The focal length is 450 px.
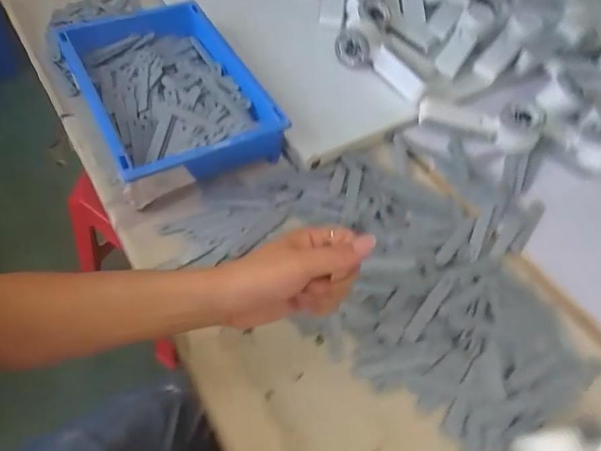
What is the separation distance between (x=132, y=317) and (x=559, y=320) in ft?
1.520

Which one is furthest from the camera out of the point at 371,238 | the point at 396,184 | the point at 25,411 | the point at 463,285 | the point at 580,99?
the point at 25,411

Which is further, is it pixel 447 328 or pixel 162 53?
pixel 162 53

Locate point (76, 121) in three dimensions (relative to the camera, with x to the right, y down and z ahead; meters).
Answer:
(-0.323, -0.150, 0.617)

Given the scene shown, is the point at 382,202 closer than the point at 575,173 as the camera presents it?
Yes

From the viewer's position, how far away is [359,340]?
1.589 ft

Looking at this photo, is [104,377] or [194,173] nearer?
[194,173]

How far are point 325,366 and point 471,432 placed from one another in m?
0.150

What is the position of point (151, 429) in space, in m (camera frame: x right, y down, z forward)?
(-0.197, 0.269, 0.583)

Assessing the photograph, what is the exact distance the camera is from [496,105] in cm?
71.7

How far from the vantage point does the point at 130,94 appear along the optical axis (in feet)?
1.867

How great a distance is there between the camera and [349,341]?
484 millimetres

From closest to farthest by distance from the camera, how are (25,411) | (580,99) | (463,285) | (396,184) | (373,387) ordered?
(373,387) < (463,285) < (396,184) < (580,99) < (25,411)

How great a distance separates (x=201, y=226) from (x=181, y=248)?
0.036 meters

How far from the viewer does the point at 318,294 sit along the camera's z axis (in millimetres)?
364

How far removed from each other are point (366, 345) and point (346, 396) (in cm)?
5.6

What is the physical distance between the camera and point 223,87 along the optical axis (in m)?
0.602

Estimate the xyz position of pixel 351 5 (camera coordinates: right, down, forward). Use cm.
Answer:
(8.2, -35.6, 71.9)

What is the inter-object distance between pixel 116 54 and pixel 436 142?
483mm

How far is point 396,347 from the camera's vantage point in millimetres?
480

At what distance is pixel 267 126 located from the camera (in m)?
0.547

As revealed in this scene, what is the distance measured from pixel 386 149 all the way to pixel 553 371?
1.085 feet

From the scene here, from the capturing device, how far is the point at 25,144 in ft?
4.693
